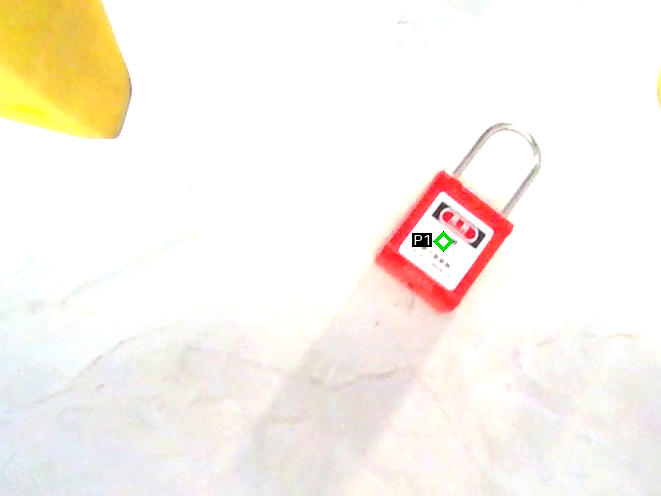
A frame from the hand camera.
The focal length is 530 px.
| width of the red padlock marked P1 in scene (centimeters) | 3.8 |
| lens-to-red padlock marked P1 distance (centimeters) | 21.1 |
